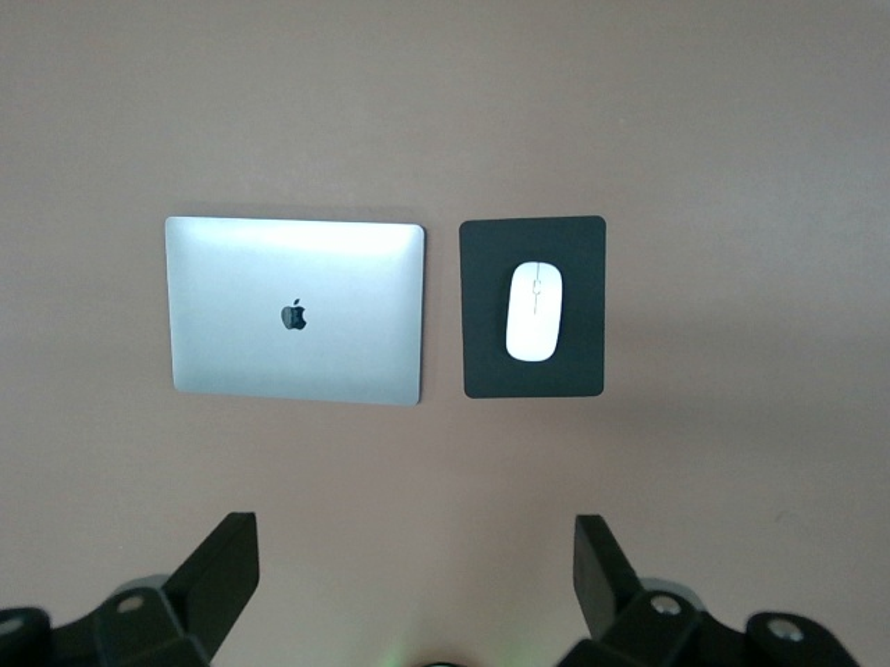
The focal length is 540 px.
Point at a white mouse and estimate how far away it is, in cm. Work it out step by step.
Pixel: (536, 288)
Endpoints: (530, 360), (538, 263)
Apparent size = √((538 - 530)² + (360 - 263)²) = 97 px
Physical size ≈ 11.0 cm
Distance from the camera = focal length × physical size / apparent size = 540 × 11.0 / 97 = 61.2 cm
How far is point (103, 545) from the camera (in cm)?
71.5
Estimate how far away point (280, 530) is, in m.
0.69
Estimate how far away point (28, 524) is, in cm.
71.6
